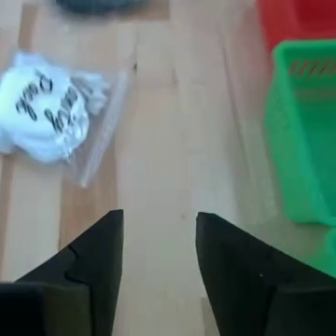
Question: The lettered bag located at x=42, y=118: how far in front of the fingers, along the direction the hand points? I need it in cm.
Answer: That'd be 10.7 centimeters.

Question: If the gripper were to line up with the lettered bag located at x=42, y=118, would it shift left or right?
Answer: Left, that's it.

